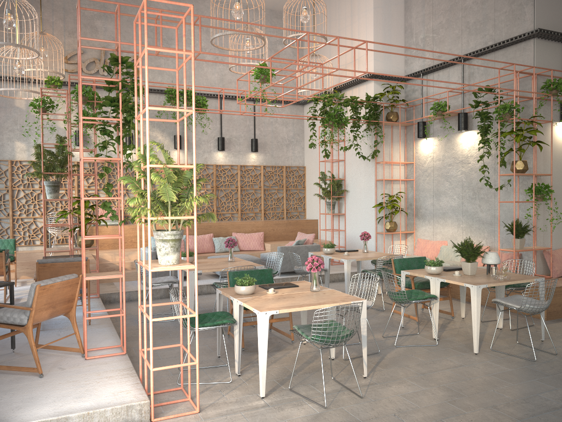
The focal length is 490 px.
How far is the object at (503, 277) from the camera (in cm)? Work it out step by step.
Endpoints: (494, 278), (510, 276)
Physical size ≈ 20.2 cm
Apparent size = √((510 - 494)² + (278 - 276)²) = 16 px
Distance from the camera = focal length × physical size / apparent size = 490 × 20.2 / 16 = 618.6 cm
